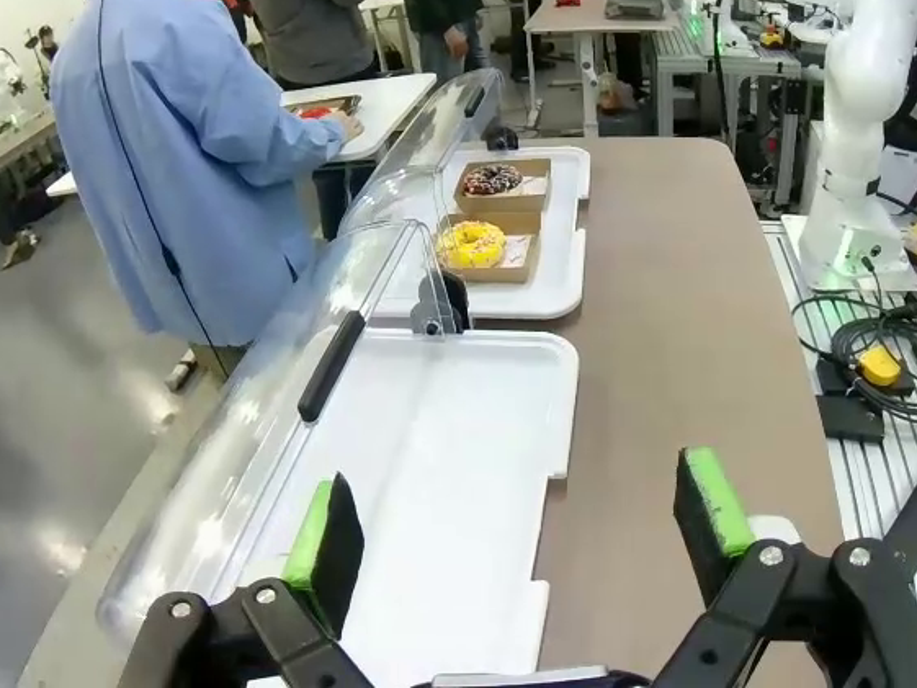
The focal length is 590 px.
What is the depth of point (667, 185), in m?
0.895
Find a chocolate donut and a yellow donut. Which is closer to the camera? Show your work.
Chocolate donut: at (494, 178), depth ≈ 89.1 cm
Yellow donut: at (471, 245), depth ≈ 75.2 cm
Comparison: 75.2 < 89.1
Closer: yellow donut
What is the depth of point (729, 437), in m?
0.510
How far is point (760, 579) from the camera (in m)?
0.082
